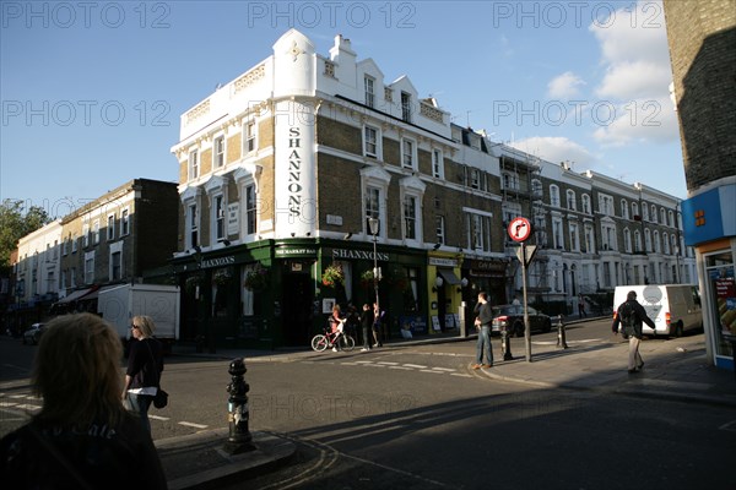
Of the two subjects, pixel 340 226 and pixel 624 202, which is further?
pixel 624 202

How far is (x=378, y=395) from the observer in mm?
9367

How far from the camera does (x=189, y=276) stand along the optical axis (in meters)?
28.2

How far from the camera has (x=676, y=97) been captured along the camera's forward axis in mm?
12328

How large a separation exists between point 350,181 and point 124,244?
18.6 m

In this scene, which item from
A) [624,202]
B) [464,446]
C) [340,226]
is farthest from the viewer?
[624,202]

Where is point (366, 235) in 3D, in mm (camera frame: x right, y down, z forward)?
(-91, -455, 25422)

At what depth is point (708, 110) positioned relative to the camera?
1093 centimetres

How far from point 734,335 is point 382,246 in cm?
1679

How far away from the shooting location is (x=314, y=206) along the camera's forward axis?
23.3 m

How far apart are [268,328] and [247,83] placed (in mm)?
12283

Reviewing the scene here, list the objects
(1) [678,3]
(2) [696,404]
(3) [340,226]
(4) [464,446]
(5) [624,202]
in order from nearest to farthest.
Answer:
(4) [464,446], (2) [696,404], (1) [678,3], (3) [340,226], (5) [624,202]

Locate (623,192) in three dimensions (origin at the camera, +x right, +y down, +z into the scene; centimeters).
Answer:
(2570, -524, 5162)

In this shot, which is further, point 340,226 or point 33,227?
point 33,227

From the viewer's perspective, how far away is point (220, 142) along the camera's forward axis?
27.7m

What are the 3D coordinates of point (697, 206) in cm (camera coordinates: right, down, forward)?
(722, -85, 1126)

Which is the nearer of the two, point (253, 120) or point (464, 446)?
point (464, 446)

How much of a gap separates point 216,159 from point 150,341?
23.3 metres

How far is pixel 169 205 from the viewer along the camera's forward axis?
116 ft

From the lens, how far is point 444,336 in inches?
1049

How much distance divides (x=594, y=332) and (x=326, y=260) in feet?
40.9

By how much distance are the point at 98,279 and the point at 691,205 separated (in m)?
37.7

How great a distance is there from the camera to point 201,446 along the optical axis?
5.90m
